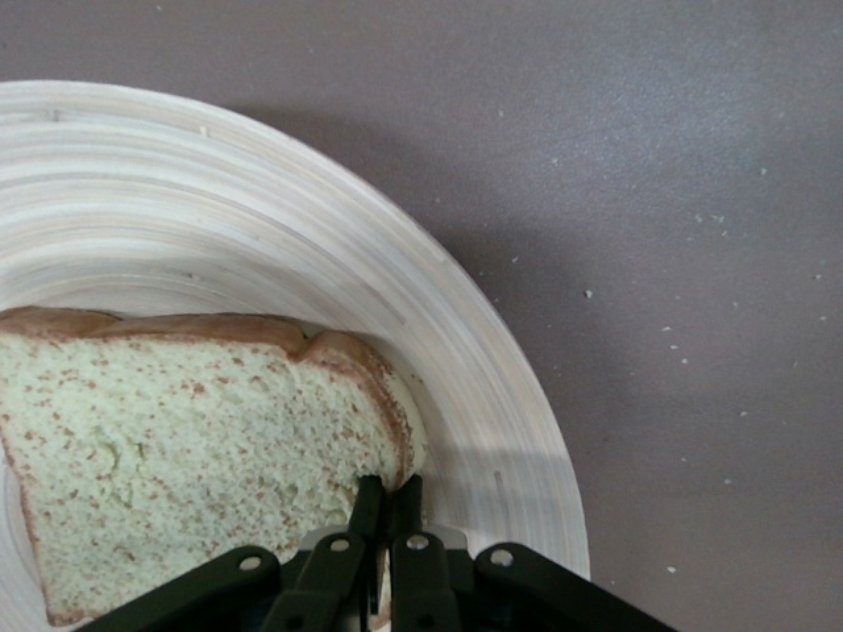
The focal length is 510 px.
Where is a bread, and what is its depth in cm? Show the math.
Position in the image: (171, 441)
Edges: (16, 472), (395, 374)
Size in the image = sqrt((395 - 16)^2 + (472 - 374)^2) = 391 px
True size: about 12.4 cm
Distance from the camera = focal length * true size / size in the image = 510 * 12.4 / 391 = 16.2 cm
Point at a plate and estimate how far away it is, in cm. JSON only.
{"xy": [150, 203], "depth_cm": 15.0}
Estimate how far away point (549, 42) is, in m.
0.154
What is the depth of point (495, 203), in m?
0.165
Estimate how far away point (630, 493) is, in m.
0.180
